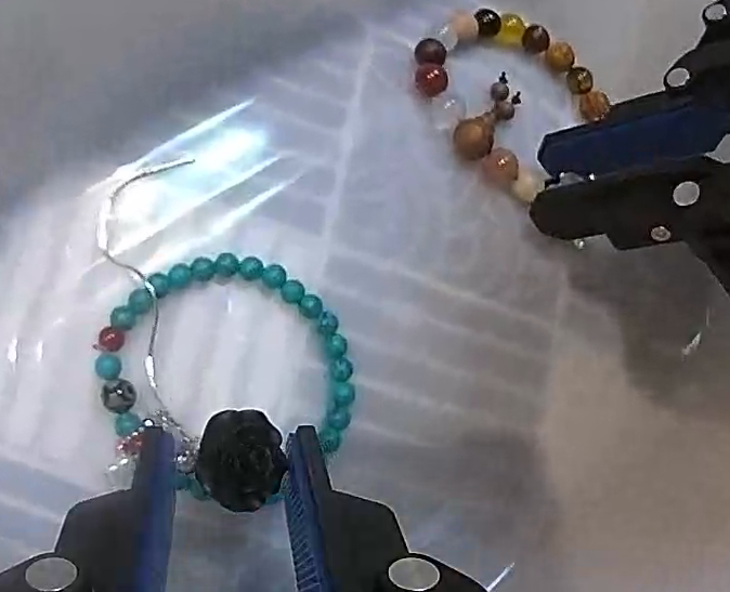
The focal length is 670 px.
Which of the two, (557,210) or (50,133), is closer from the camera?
(50,133)

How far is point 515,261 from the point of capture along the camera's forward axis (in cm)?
18.8

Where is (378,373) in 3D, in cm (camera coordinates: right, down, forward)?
(0.4, 1.9, 16.6)

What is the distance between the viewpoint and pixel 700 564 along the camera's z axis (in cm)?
19.1

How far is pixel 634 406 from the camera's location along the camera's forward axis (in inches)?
7.57

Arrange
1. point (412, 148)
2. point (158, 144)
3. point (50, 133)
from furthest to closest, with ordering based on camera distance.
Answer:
1. point (412, 148)
2. point (158, 144)
3. point (50, 133)

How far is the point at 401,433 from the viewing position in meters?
0.16

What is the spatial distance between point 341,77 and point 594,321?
0.10 meters

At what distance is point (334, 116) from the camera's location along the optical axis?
7.07 inches

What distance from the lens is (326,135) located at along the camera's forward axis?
0.18 m

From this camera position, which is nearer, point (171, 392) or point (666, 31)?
point (171, 392)

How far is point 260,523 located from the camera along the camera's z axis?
0.482 ft

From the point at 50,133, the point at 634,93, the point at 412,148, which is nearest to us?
the point at 50,133

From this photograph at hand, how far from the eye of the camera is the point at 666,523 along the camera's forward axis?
0.19 m

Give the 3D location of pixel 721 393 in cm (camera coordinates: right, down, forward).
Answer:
(12.7, 3.3, 20.8)

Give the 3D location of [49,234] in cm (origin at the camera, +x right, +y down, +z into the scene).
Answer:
(-7.5, -1.5, 14.5)

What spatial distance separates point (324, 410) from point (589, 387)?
3.22 inches

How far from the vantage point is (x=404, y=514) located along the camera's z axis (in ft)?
0.52

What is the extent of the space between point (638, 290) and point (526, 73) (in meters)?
0.08

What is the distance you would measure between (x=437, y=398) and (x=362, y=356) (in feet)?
0.07

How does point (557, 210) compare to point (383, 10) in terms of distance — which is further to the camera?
point (383, 10)

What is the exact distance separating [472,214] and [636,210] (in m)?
0.05

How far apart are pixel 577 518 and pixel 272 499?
8.9 cm
